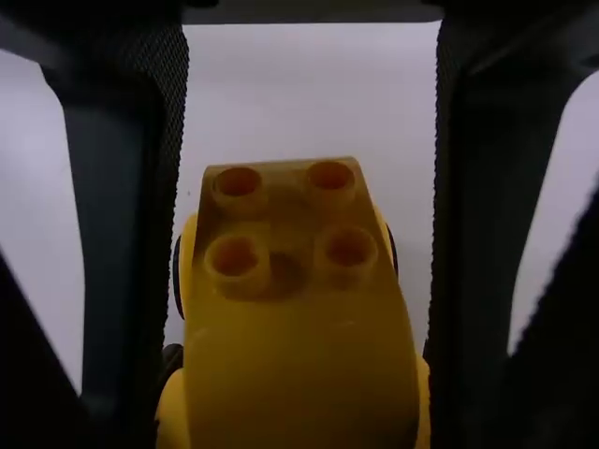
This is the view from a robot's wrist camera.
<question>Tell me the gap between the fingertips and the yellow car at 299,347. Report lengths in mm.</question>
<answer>40 mm</answer>
